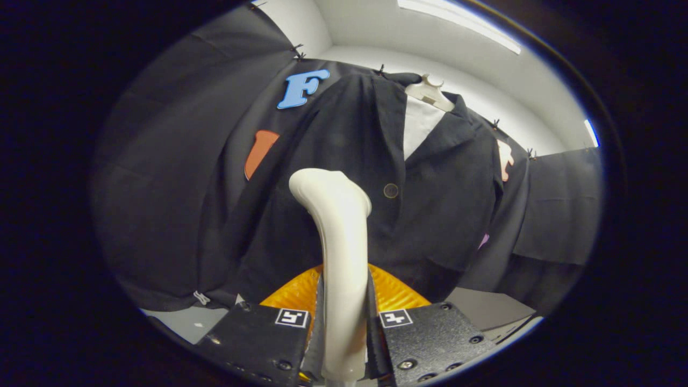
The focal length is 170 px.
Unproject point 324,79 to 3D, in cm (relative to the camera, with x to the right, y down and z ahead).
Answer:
(-13.4, -74.3, 74.2)

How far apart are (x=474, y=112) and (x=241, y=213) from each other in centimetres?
126.5

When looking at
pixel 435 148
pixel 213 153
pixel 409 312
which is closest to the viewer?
pixel 409 312

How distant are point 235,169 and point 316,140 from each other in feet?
2.177

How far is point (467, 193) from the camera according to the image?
239 mm

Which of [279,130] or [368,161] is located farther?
[279,130]

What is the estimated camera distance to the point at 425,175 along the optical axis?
0.239 meters

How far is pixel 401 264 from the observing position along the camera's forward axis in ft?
0.693

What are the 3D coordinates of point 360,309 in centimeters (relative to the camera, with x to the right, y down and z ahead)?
(0.8, 8.6, 9.0)

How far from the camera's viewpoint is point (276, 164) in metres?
0.256

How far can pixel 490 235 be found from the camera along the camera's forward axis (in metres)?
0.710

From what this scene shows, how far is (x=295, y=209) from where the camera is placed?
212 millimetres

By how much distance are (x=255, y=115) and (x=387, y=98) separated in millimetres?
728

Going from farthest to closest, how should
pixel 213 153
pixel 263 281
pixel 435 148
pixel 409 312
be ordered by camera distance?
1. pixel 213 153
2. pixel 435 148
3. pixel 263 281
4. pixel 409 312

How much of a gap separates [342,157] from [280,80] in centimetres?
91.0

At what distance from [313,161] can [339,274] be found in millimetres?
179

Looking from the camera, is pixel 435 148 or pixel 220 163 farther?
pixel 220 163

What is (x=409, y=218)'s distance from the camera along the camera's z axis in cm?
22.4

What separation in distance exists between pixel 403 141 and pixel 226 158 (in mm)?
785

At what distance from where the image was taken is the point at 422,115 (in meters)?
0.262

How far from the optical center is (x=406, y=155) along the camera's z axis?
9.67 inches

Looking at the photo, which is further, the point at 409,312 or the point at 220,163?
the point at 220,163

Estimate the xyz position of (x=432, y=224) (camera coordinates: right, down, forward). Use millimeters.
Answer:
(119, 46, 225)
